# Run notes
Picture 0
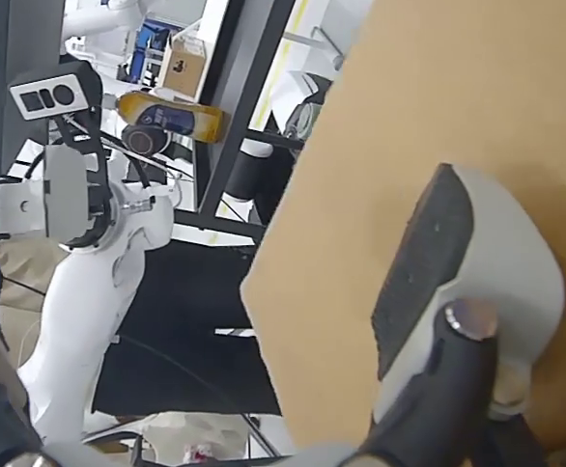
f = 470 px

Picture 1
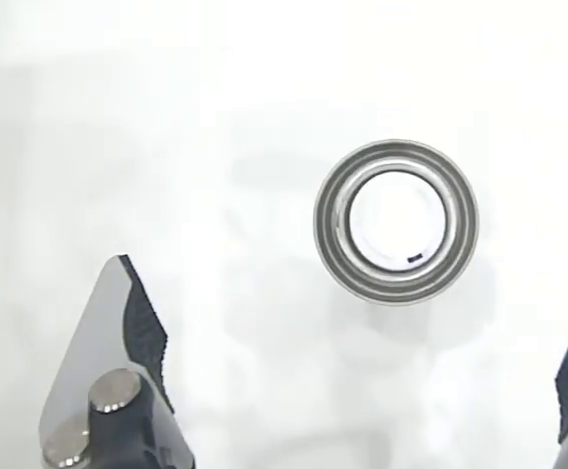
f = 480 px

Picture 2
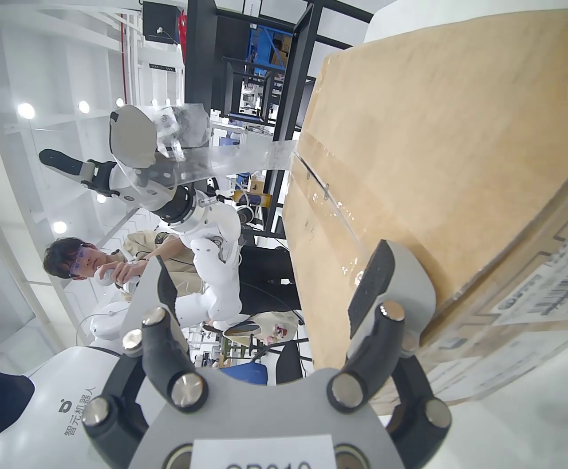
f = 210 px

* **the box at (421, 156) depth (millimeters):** 98
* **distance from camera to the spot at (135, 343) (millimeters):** 74
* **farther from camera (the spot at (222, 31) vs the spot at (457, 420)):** spot at (222, 31)
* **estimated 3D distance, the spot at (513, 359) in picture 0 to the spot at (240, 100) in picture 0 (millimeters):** 600
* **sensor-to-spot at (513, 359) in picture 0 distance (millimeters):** 89
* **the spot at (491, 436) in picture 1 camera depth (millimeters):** 208
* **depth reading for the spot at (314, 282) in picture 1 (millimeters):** 222
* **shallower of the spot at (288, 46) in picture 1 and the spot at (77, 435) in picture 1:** spot at (77, 435) in picture 1
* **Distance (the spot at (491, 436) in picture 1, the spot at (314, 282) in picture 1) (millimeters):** 106
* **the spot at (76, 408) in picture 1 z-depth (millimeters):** 91
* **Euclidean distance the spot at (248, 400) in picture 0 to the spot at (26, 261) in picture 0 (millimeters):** 468
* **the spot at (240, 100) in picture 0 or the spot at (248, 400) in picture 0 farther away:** spot at (248, 400) in picture 0
